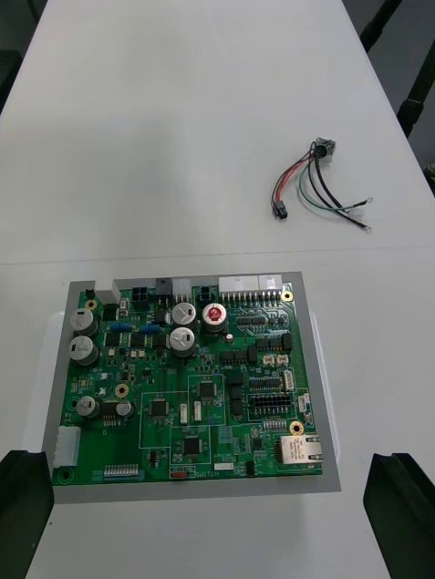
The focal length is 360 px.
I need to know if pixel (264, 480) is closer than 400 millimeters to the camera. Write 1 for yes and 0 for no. 1
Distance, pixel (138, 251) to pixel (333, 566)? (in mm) 398 millimeters.
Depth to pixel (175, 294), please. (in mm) 281 millimeters.
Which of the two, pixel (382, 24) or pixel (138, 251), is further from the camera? Pixel (382, 24).
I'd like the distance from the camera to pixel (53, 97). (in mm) 678 millimeters.
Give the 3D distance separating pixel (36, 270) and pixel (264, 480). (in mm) 389 millimeters.
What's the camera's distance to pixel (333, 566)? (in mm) 311 millimeters.
